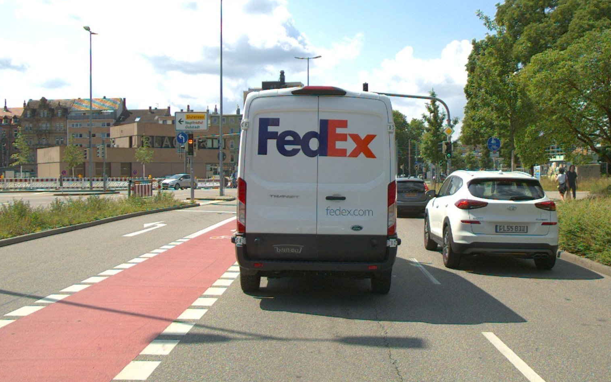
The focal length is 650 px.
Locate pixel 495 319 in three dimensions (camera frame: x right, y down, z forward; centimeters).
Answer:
(210, 135, 711)

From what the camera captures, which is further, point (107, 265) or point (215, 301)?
point (107, 265)

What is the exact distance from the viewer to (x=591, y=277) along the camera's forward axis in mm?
10123

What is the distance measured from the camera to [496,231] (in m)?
10.4

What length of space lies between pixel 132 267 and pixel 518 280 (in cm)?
611

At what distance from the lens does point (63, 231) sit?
1623 cm

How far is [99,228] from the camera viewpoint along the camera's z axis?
703 inches

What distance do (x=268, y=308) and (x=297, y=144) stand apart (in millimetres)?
1838

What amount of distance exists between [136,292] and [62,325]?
1763mm

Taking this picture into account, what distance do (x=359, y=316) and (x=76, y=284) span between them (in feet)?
13.6

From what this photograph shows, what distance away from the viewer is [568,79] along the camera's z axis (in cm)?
3146

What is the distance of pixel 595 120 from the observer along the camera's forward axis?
107 ft

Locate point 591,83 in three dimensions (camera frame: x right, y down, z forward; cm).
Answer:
(1395, -500, 3103)

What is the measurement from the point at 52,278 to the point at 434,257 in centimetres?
672

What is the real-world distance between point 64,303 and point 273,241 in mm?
2572

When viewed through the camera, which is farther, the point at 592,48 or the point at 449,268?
the point at 592,48

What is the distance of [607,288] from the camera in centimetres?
910

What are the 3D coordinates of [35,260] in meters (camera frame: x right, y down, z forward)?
(-4.66, 1.13, 11.43)

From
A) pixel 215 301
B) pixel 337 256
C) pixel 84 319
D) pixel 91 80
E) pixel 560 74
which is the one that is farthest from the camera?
pixel 91 80

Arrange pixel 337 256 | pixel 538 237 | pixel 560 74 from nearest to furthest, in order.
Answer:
pixel 337 256
pixel 538 237
pixel 560 74

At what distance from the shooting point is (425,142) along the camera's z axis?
134 ft

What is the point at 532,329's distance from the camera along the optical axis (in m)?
6.62
